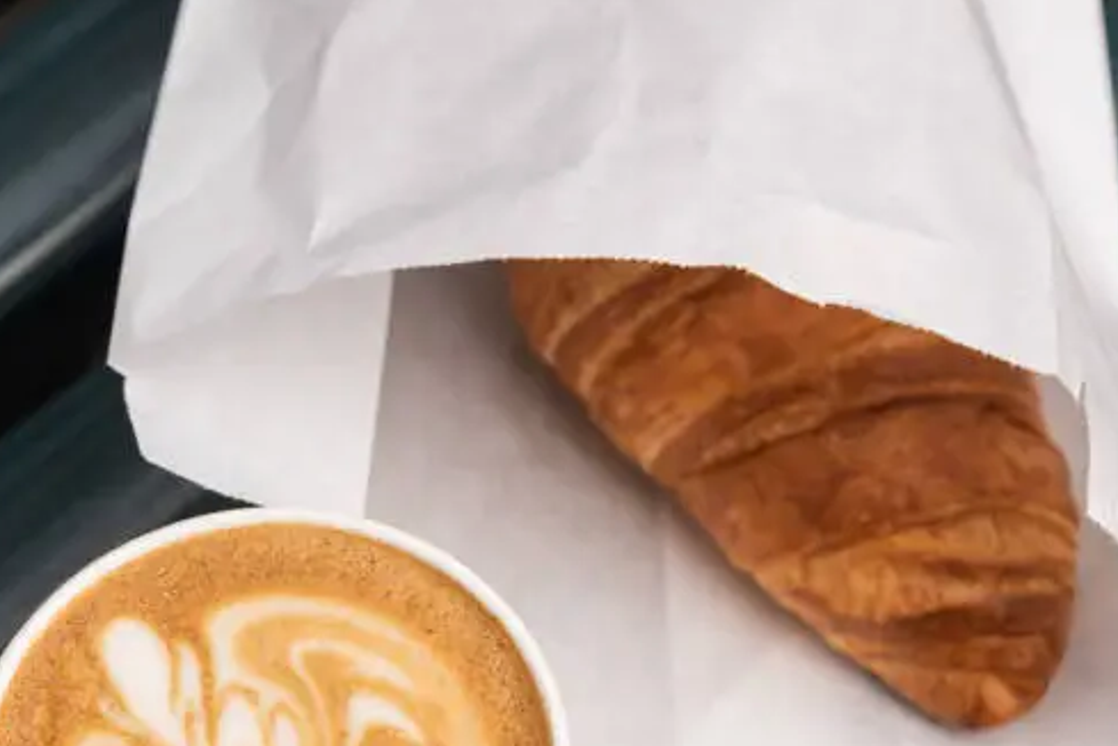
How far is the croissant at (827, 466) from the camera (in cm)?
67.7
